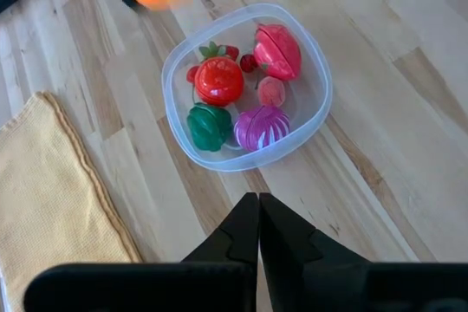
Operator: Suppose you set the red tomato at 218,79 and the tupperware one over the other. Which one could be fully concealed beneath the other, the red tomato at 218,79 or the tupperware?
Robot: The red tomato.
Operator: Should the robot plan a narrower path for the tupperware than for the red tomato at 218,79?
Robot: No.
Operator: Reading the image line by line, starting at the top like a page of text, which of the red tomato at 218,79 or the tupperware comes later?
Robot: The red tomato.
